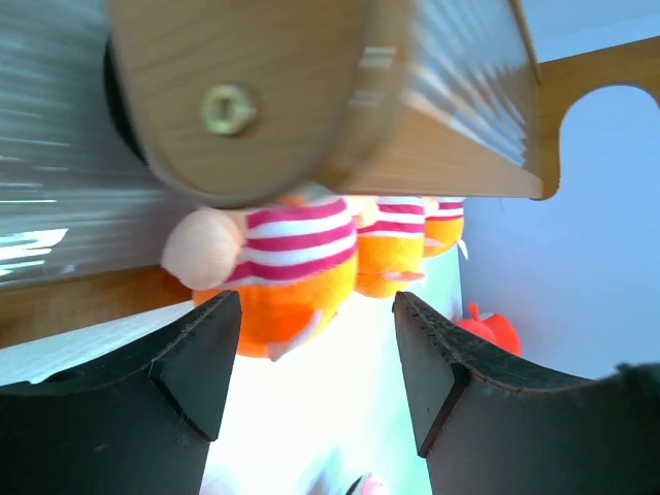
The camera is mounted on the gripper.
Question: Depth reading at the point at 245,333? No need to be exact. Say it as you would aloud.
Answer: Seventeen centimetres.

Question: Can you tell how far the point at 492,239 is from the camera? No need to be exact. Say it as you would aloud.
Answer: Seventy-six centimetres.

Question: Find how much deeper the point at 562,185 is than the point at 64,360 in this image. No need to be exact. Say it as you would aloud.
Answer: Fifty-one centimetres.

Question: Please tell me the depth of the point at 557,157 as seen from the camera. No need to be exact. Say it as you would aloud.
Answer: Forty-four centimetres.

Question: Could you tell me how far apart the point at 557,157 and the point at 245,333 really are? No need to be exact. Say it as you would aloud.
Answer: Forty-two centimetres.

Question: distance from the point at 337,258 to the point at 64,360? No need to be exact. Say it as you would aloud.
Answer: Thirteen centimetres.

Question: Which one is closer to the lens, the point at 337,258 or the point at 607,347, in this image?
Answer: The point at 337,258.

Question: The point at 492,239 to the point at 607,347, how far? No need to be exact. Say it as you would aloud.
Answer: Twenty-seven centimetres.

